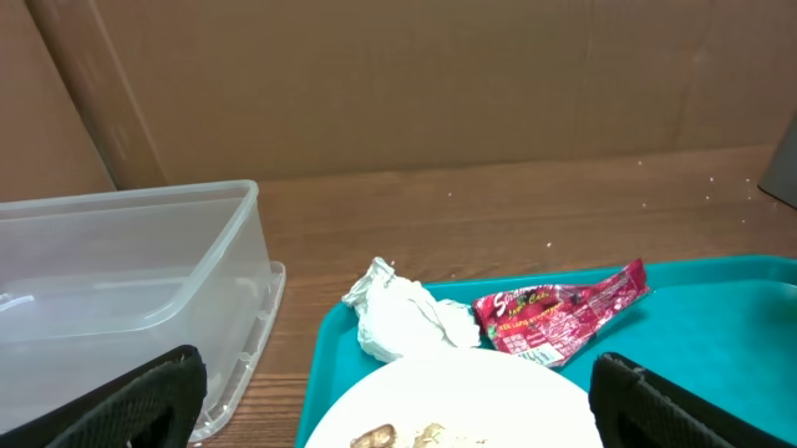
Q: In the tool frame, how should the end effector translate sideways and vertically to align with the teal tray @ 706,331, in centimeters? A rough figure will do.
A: 23 cm right, 13 cm down
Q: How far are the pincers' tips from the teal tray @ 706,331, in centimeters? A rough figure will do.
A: approximately 31 cm
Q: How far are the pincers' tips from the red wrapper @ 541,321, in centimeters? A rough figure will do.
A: approximately 24 cm
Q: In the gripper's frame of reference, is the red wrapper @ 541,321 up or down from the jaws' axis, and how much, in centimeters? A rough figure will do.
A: 13 cm down
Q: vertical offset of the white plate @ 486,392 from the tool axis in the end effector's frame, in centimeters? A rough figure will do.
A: 14 cm down
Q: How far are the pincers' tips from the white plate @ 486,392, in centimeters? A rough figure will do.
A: approximately 18 cm
